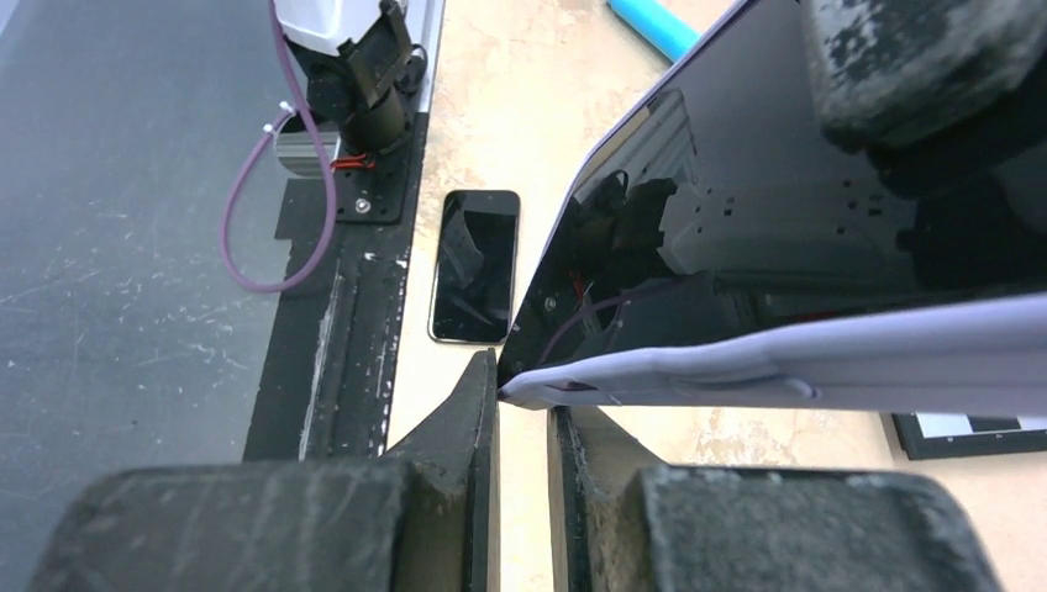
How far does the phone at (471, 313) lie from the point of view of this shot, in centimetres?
45.8 cm

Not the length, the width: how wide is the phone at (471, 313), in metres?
0.070 m

